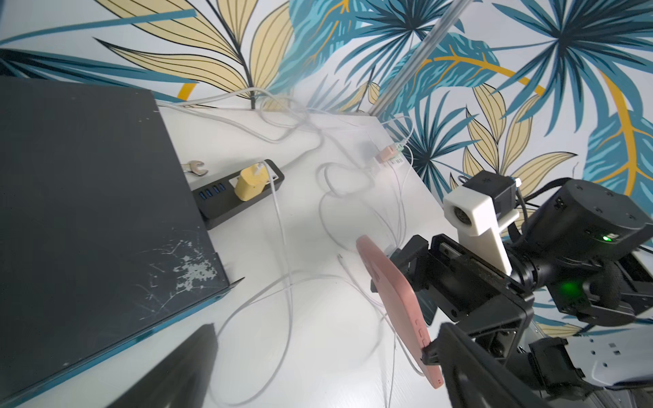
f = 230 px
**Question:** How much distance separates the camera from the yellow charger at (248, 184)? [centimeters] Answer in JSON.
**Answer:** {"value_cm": 32.2}

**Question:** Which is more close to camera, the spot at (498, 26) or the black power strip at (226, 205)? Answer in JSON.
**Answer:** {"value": "black power strip at (226, 205)"}

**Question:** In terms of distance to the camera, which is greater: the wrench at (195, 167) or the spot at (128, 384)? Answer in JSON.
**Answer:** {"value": "wrench at (195, 167)"}

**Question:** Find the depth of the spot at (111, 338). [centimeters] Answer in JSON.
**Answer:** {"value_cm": 19.7}

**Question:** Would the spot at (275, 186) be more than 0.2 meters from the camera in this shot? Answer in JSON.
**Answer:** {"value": true}

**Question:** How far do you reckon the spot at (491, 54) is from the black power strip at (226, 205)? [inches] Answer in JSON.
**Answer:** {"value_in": 31.6}

